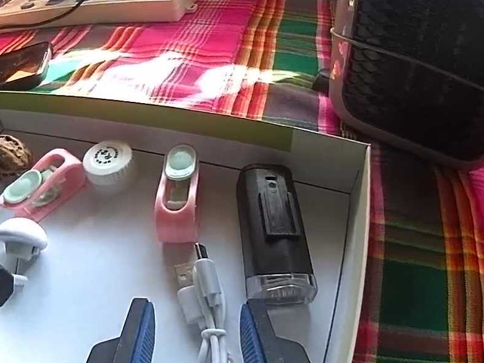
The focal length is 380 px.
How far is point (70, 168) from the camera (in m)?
0.189
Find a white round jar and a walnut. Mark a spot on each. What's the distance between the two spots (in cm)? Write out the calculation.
White round jar: at (108, 162), depth ≈ 18.8 cm
Walnut: at (7, 156), depth ≈ 19.3 cm
Difference in the image plane ≈ 6.2 cm
Depth difference = 19.3 - 18.8 = 0.5 cm
Total distance = √(difference in the image plane² + depth difference²) = √(6.2² + 0.5²) = 6.2 cm
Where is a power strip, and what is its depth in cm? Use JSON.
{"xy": [98, 5], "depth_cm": 34.6}
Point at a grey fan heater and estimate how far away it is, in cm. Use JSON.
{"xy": [438, 42], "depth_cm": 14.6}
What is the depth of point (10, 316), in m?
0.158
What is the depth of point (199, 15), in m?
0.353
